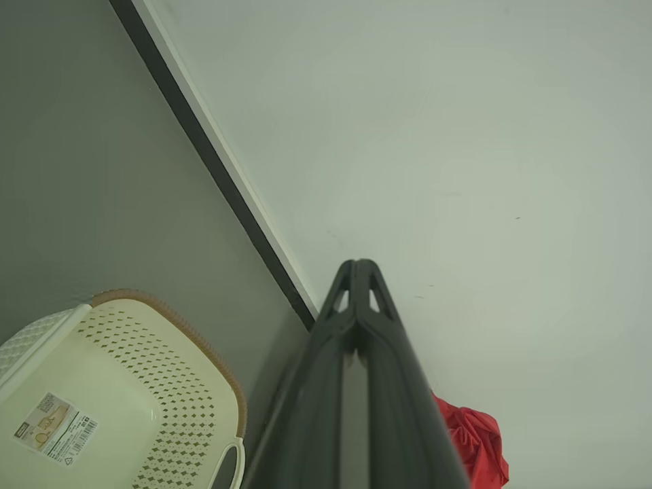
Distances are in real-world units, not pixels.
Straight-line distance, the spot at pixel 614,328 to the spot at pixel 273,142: 898 millimetres.
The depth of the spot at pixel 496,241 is 667 millimetres.
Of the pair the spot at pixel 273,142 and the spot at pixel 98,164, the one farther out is the spot at pixel 273,142.
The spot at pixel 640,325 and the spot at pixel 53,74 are 1239 millimetres apart.
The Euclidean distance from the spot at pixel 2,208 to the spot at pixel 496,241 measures 790 millimetres.
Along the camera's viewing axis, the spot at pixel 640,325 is 700 millimetres out.
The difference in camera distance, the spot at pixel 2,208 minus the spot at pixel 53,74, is -85 millimetres.
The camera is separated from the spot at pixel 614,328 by 720 millimetres.
